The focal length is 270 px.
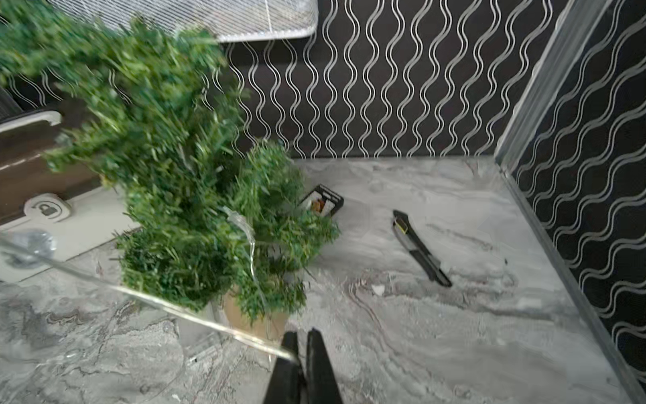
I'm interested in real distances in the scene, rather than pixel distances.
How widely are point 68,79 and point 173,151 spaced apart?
0.072m

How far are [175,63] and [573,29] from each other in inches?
24.70

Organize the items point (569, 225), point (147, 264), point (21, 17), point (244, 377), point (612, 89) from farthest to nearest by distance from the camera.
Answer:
1. point (569, 225)
2. point (612, 89)
3. point (244, 377)
4. point (147, 264)
5. point (21, 17)

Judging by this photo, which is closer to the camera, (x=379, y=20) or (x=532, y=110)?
(x=379, y=20)

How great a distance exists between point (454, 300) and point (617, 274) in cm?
22.7

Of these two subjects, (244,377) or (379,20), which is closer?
(244,377)

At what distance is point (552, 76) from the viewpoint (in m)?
0.519

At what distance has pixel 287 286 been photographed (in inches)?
11.46

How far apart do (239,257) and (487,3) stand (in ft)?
1.834

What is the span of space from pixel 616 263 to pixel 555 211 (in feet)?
0.459

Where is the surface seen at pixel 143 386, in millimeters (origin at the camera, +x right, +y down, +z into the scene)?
(-260, 248, 383)

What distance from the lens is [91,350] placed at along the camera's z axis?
0.415 m

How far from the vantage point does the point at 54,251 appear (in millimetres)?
499

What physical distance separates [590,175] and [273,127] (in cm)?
61.6

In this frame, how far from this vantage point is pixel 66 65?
0.487ft

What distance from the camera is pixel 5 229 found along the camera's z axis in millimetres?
423

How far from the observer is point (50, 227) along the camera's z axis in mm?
471

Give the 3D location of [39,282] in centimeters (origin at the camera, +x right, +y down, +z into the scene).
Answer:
(-54.6, 14.4, 49.5)

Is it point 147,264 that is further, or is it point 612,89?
point 612,89

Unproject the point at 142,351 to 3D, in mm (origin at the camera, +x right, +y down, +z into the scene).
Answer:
(-284, 217, 413)

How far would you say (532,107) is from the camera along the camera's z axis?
0.565 metres

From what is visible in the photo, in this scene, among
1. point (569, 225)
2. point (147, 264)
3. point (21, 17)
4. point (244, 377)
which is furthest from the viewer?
point (569, 225)

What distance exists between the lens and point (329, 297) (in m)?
0.460
